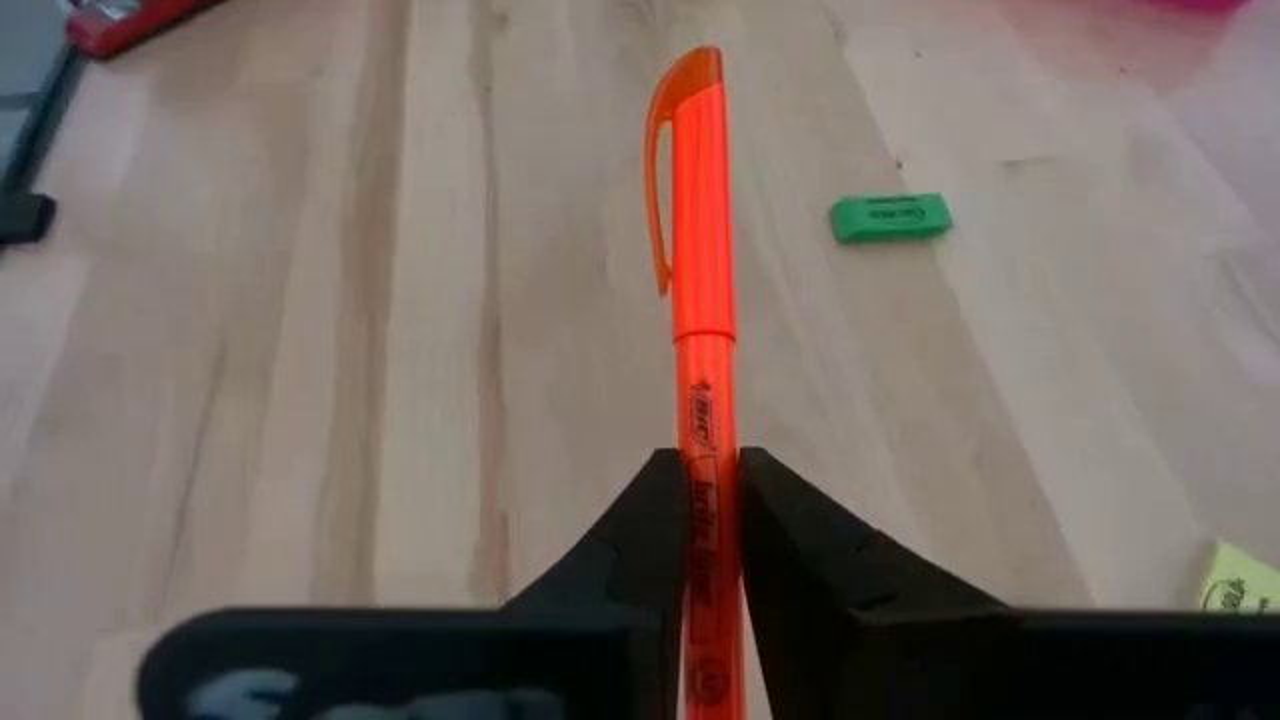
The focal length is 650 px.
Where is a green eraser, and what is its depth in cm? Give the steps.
Pixel: (873, 219)
Edges: (830, 220), (950, 217)
Apparent span = sqrt((950 - 830)^2 + (220 - 217)^2) = 120 px
Physical span ≈ 5.1 cm
Distance = focal length * physical span / apparent span = 650 * 5.1 / 120 = 27.6 cm
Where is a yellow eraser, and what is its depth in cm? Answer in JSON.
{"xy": [1243, 583], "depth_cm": 20.1}
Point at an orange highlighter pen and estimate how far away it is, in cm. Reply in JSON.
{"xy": [687, 107], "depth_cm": 12.5}
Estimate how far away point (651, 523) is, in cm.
7.7
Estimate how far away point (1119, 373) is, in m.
0.244
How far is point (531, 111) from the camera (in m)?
0.330
